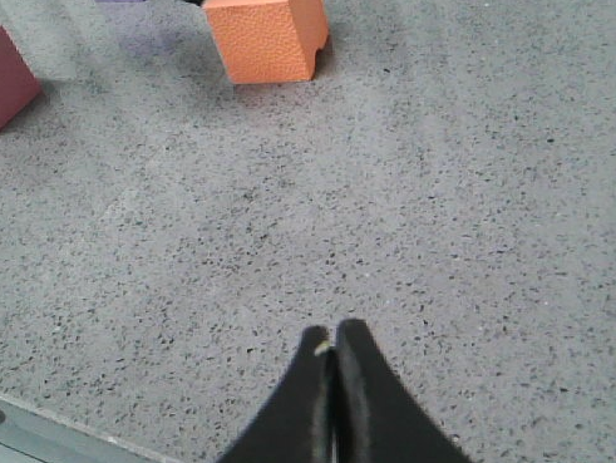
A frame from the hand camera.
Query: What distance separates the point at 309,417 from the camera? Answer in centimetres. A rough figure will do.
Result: It's roughly 8 centimetres from the lens.
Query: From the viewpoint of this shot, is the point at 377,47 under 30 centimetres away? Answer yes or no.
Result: No.
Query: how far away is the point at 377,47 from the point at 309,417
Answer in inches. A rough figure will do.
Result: Roughly 15 inches in a straight line.
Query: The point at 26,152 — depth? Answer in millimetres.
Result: Roughly 437 millimetres.
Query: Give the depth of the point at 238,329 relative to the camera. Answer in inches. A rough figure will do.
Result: Somewhere near 11 inches.
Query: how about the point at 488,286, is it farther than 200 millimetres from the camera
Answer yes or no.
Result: Yes.
